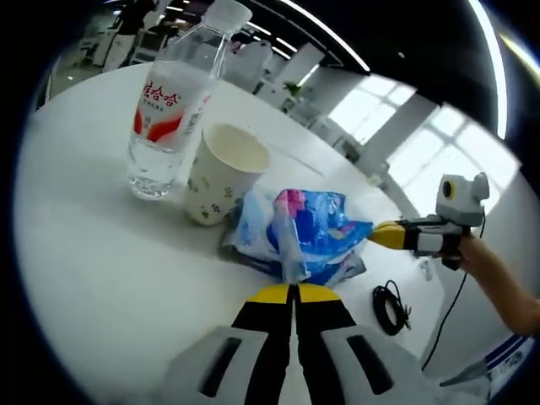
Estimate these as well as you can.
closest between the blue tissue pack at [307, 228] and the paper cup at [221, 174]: paper cup
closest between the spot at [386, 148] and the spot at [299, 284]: spot at [299, 284]
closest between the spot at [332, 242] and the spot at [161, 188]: spot at [161, 188]
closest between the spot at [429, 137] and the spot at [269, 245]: spot at [269, 245]
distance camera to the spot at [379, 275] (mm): 329
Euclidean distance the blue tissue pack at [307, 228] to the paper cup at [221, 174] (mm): 88
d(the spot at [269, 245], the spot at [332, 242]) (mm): 67
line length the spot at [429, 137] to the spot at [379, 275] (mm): 2819
